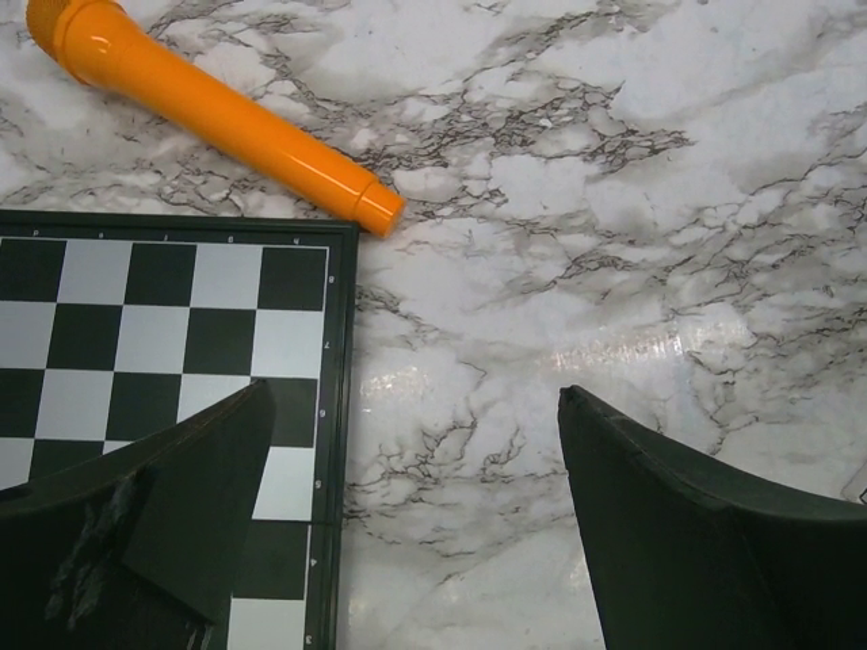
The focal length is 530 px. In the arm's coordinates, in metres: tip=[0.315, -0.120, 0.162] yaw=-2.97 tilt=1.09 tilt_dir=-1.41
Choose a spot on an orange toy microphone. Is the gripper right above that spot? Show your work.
Orange toy microphone: pixel (91, 37)
Going straight down, the gripper lands at: (420, 423)
Offset right in the image ≈ -0.179 m
Offset up in the image ≈ 0.205 m
Image right, in the arm's axes = (cos(yaw), sin(yaw)) = (cos(-2.97), sin(-2.97)) = (-0.985, -0.171)
Image up, in the arm's axes = (-sin(yaw), cos(yaw)) = (0.171, -0.985)
Move = offset right × image right + offset up × image up = -0.179 × (-0.985, -0.171) + 0.205 × (0.171, -0.985) = (0.211, -0.171) m
New position = tip + move = (0.315, -0.120) + (0.211, -0.171) = (0.526, -0.291) m
Distance to move = √(0.211² + (-0.171)²) = 0.272 m
Lined up (within 0.02 m)? 0.272 ≥ 0.02, so no
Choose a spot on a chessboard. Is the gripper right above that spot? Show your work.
Chessboard: pixel (142, 317)
Going straight down, the gripper lands at: (420, 423)
Offset right in the image ≈ -0.147 m
Offset up in the image ≈ 0.054 m
Image right, in the arm's axes = (cos(yaw), sin(yaw)) = (cos(-2.97), sin(-2.97)) = (-0.985, -0.171)
Image up, in the arm's axes = (-sin(yaw), cos(yaw)) = (0.171, -0.985)
Move = offset right × image right + offset up × image up = -0.147 × (-0.985, -0.171) + 0.054 × (0.171, -0.985) = (0.154, -0.028) m
New position = tip + move = (0.315, -0.120) + (0.154, -0.028) = (0.469, -0.148) m
Distance to move = √(0.154² + (-0.028)²) = 0.157 m
Lined up (within 0.02 m)? 0.157 ≥ 0.02, so no
